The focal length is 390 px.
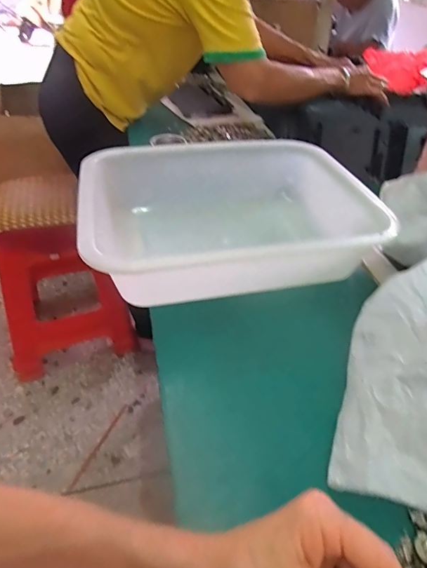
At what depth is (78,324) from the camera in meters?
1.311

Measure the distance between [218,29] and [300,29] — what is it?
1.031 meters

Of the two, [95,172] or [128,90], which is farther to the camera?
[128,90]

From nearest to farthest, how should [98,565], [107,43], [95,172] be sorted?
[98,565], [95,172], [107,43]

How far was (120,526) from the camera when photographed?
266mm

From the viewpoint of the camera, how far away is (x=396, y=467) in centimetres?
30.3

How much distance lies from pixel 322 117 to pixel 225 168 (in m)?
0.252

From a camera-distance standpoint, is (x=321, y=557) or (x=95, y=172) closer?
(x=321, y=557)

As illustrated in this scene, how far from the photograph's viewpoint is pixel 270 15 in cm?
149.7

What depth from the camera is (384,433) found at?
12.37 inches

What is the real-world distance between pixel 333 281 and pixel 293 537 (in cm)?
33.8

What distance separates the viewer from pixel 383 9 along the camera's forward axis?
5.801 feet

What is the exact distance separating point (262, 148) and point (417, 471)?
48.8 centimetres

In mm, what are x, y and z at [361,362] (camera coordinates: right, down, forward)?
(140, 73, 373)

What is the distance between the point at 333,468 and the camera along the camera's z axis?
0.324m

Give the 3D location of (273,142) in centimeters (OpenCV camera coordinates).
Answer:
(9.9, -23.5, 62.3)

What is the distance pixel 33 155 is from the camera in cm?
124.9

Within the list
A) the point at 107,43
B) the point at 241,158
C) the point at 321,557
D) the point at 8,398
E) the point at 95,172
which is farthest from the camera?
the point at 8,398

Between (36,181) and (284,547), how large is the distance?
122.4 cm

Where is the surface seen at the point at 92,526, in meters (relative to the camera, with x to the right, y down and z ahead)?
(-0.077, 0.155, 0.270)

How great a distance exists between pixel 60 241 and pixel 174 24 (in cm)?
58.9

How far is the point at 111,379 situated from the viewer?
132.6 cm

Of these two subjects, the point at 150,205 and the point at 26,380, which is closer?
the point at 150,205
